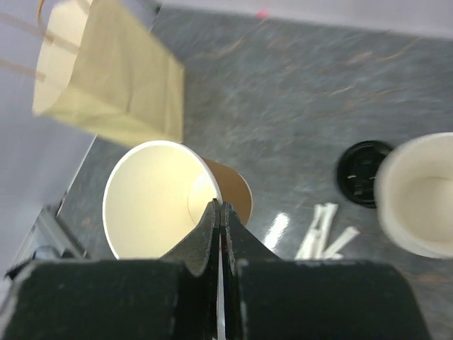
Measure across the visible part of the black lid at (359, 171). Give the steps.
Physical size ≈ 8.7 cm
Opposite edges: (351, 201), (369, 141)
Size in the image = √((369 − 351)² + (201 − 141)²) = 63 px
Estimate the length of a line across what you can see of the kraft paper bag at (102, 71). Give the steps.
Physical size ≈ 31.2 cm
Opposite edges: (36, 69), (183, 75)
Size in the image = √((183 − 36)² + (75 − 69)²) = 147 px
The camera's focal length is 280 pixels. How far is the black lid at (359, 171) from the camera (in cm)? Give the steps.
Depth = focal length × physical size ÷ size in the image = 280 × 8.7 ÷ 63 = 38.7 cm
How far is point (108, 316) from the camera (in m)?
0.030
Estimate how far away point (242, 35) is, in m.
0.627
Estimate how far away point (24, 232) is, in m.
0.867
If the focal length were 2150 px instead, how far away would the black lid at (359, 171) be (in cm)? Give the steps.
Depth = focal length × physical size ÷ size in the image = 2150 × 8.7 ÷ 63 = 296.9 cm
